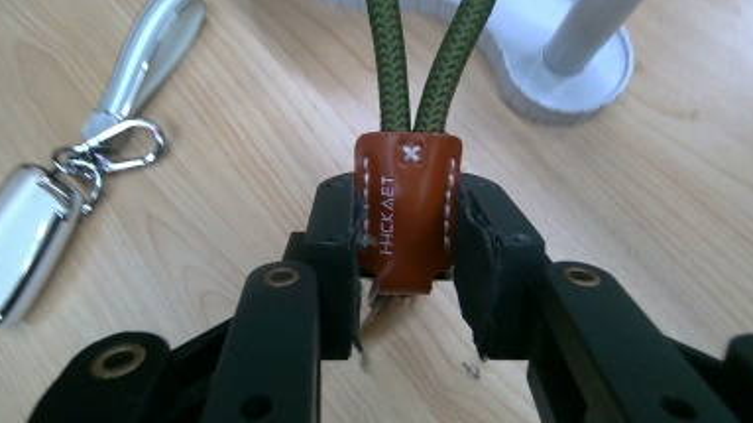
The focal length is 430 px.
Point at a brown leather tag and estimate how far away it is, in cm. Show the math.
Position in the image: (407, 162)
Endpoints: (408, 132), (408, 294)
Apparent span = 294 − 132 = 162 px
Actual span ≈ 3.5 cm
Distance from the camera = focal length × actual span ÷ apparent span = 430 × 3.5 ÷ 162 = 9.3 cm
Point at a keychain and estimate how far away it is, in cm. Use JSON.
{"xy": [14, 241], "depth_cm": 18.5}
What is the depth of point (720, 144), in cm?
19.5
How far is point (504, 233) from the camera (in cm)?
7.7
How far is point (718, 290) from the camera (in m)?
0.18
